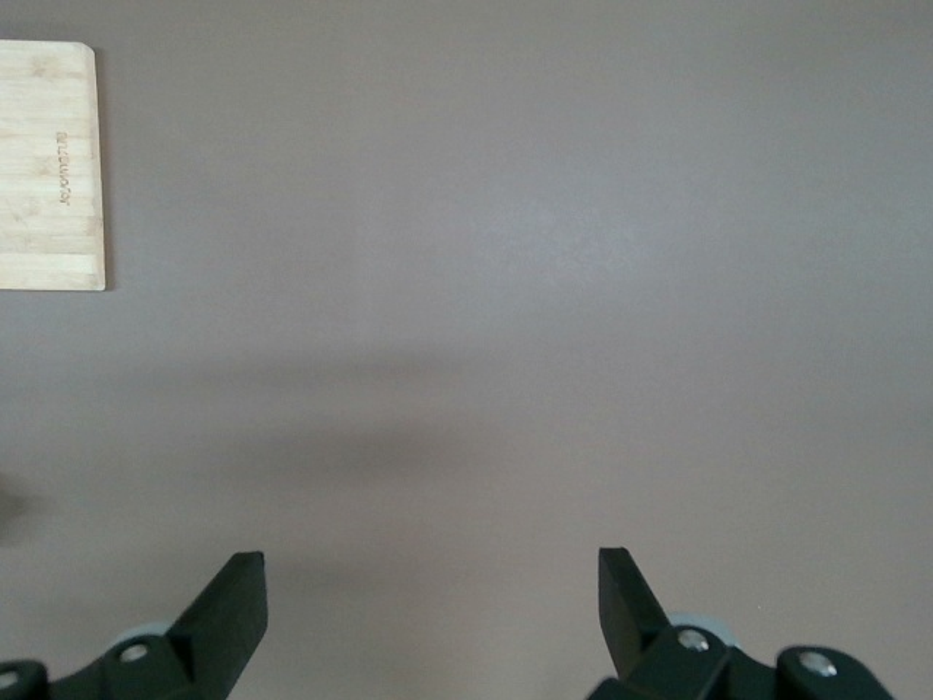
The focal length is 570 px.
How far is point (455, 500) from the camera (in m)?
0.605
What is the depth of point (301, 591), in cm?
61.6
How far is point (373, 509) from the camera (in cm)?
60.6
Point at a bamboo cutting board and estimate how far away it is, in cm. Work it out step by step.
Location: (50, 142)
Opposite edges: (52, 43), (52, 289)
Size in the image = 289 - 43 = 246 px
Actual size: about 23.9 cm
Depth = focal length * actual size / size in the image = 570 * 23.9 / 246 = 55.4 cm
